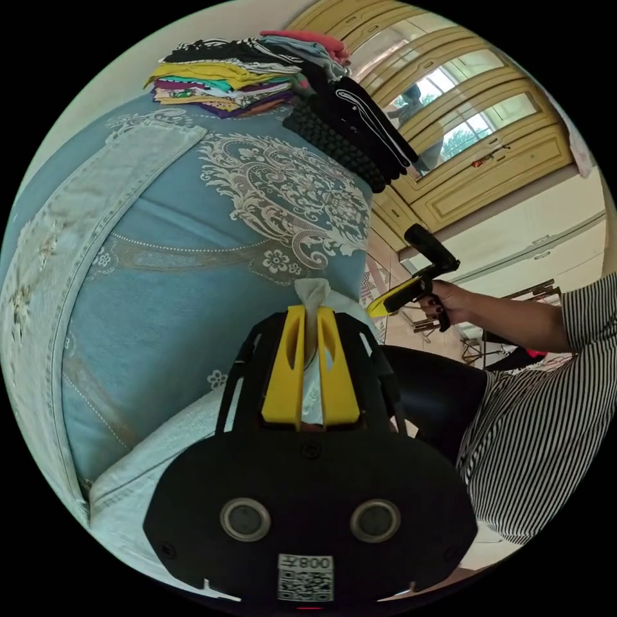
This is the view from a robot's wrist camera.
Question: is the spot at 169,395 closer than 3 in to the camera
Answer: no

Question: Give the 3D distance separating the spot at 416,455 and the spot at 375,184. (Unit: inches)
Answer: Roughly 29.5 in.

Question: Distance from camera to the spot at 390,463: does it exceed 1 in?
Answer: yes

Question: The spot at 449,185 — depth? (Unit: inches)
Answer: The depth is 45.2 in.

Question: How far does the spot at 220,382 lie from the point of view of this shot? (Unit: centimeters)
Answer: I'd say 17.4 cm.

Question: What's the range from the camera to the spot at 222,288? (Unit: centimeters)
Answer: The camera is 20.4 cm from the spot at 222,288.

